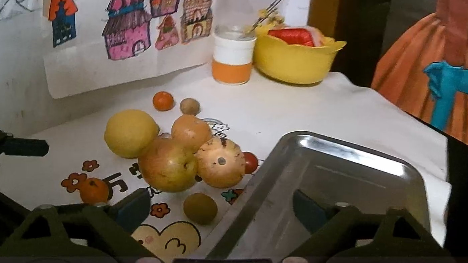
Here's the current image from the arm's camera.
Input: How far is the small orange fruit located at x=162, y=102 away from the white-and-orange cup located at x=233, y=47, in meters?
Output: 0.166 m or so.
Input: How far is the metal tray located at x=333, y=171 away from the yellow bowl located at x=285, y=62, in meters?
Output: 0.254 m or so.
Input: Figure out whether the white-and-orange cup or the small orange fruit located at x=162, y=102 is nearer the camera.
Output: It looks like the small orange fruit is nearer.
Input: Not the length, the width: how wide is the white-and-orange cup, in meters?
Output: Approximately 0.074 m.
Input: Please identify which of the yellow bowl and the metal tray is nearest the camera.
Output: Pretty sure it's the metal tray.
